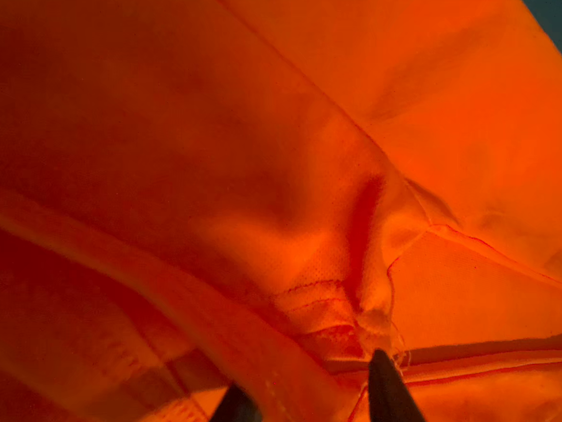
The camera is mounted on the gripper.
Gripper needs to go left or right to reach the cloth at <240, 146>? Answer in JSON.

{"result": "left"}

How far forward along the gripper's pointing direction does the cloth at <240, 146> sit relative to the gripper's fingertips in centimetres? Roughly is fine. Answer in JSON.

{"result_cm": 3}

